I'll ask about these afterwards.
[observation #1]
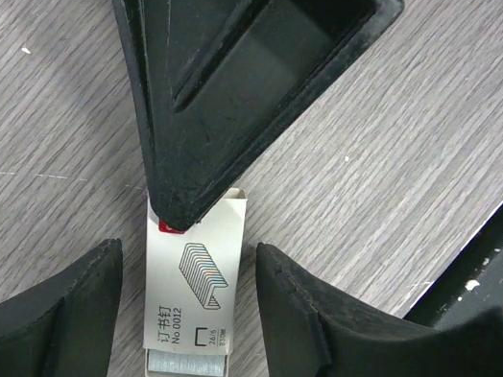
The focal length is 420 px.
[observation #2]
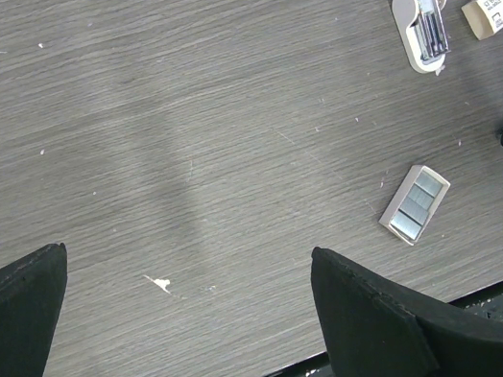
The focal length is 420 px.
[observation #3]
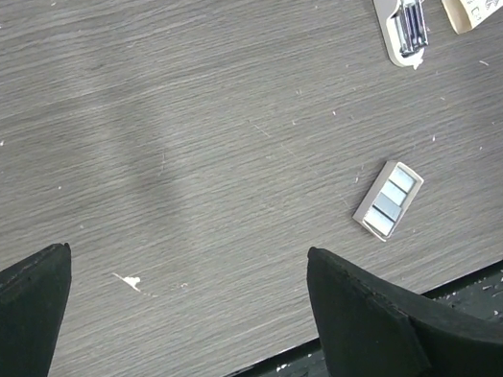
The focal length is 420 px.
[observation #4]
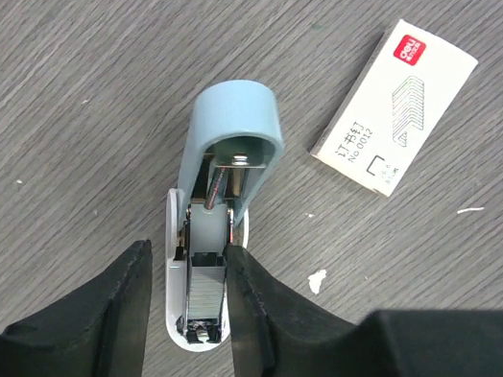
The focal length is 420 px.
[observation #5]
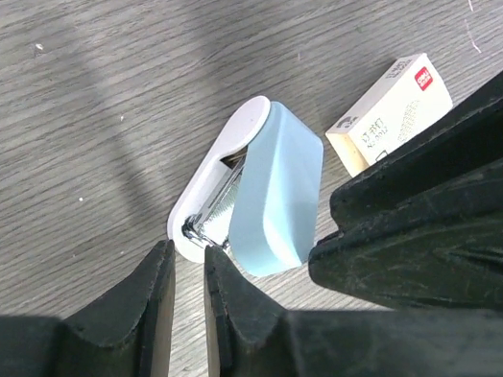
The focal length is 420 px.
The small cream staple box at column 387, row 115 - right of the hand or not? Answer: yes
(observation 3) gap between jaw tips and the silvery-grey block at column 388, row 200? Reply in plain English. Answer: Approximately 9.2 in.
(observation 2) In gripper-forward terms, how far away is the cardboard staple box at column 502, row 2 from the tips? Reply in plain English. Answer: 9.5 in from the fingertips.
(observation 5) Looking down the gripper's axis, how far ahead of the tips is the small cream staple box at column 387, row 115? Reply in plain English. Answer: About 2.3 in along the axis.
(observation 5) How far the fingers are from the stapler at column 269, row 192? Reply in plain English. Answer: About 1.7 in.
